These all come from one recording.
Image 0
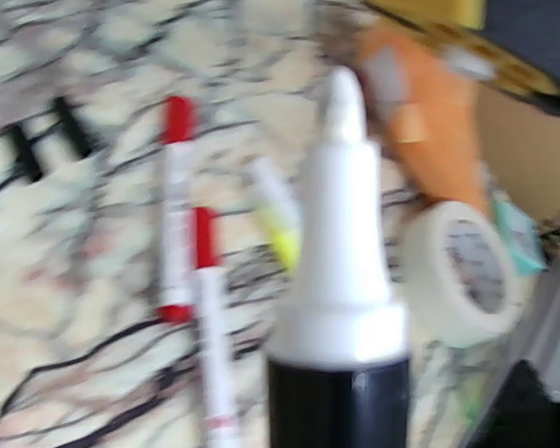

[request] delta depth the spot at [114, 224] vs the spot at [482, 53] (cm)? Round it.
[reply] 15 centimeters
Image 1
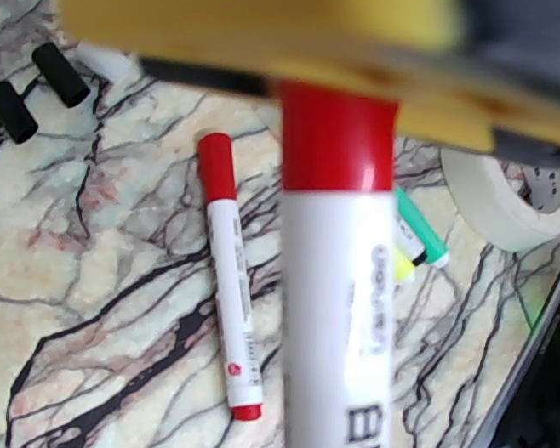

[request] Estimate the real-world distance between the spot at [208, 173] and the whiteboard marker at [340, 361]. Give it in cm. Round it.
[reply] 22 centimeters
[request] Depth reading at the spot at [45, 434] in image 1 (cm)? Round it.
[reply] 22 centimeters
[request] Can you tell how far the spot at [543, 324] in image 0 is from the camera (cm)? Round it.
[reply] 53 centimeters
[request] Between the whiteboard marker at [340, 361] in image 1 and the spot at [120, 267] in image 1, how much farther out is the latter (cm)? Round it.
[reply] 19 centimeters
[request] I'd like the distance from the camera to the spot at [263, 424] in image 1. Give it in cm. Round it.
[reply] 26 centimeters
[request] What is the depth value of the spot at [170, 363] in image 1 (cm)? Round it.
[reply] 25 centimeters
